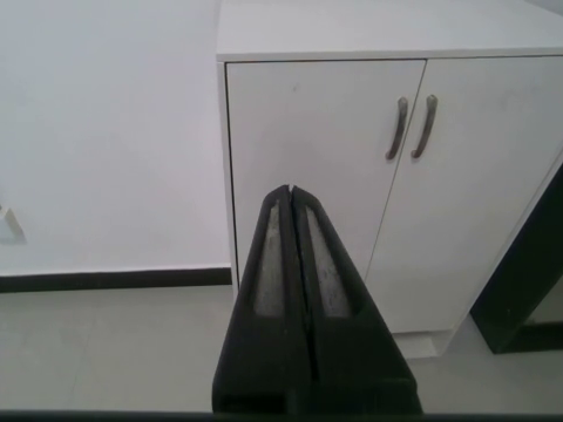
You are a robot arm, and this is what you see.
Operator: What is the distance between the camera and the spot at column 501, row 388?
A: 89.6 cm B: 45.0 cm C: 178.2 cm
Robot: A
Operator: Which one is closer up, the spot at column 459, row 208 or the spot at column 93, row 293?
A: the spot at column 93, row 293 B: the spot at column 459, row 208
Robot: B
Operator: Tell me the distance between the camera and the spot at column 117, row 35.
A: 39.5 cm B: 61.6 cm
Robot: B
